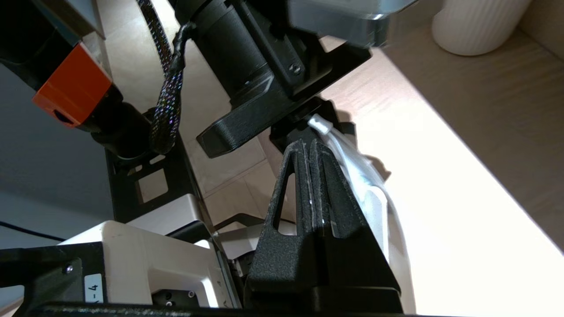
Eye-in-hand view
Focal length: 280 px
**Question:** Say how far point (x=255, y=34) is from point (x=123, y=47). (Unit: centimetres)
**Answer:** 209.5 cm

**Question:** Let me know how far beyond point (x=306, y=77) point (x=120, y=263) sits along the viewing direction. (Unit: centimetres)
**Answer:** 9.2 cm

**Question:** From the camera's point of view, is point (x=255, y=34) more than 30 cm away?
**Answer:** no

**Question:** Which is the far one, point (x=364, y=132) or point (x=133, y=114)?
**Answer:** point (x=133, y=114)

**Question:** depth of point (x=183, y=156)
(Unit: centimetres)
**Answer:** 53.6 cm

